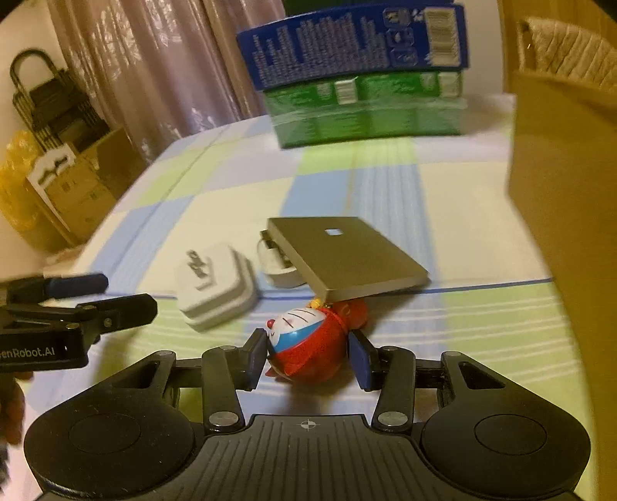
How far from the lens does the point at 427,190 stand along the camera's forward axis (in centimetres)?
26.3

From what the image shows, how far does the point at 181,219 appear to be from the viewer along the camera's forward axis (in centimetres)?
34.2

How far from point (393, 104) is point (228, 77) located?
3.891 ft

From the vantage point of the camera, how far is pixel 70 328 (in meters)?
0.093

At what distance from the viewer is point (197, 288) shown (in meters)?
0.211

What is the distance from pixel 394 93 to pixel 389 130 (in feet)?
0.177

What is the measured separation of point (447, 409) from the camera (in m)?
0.057

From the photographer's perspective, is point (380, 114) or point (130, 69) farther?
point (130, 69)

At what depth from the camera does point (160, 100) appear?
1.238 m

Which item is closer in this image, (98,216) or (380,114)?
(380,114)

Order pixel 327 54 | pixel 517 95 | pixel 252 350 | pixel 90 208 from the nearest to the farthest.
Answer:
pixel 252 350
pixel 517 95
pixel 327 54
pixel 90 208

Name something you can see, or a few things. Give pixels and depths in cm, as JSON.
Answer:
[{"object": "flat grey box", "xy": [347, 258], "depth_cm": 16.4}, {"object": "toy", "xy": [308, 342], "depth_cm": 12.4}]

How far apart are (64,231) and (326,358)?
4.724 ft

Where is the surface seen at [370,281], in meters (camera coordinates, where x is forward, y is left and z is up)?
(0.147, -0.032, -0.008)

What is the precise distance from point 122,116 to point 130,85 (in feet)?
0.745

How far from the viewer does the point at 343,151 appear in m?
0.353

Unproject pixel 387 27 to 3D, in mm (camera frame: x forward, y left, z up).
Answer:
(237, -91, 275)

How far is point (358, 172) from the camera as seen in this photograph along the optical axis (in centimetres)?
31.2
